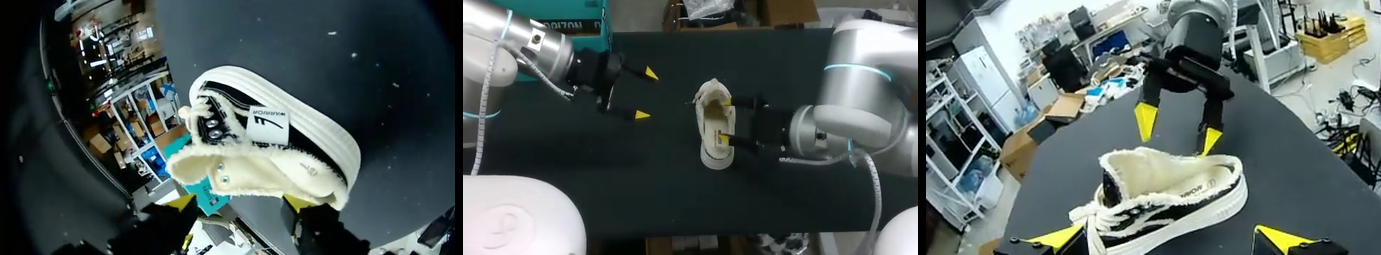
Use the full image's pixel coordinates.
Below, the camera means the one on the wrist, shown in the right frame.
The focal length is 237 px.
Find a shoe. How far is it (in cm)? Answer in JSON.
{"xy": [1164, 202], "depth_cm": 23.7}
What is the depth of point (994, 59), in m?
3.327
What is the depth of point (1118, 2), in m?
3.853
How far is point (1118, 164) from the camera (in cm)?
27.7
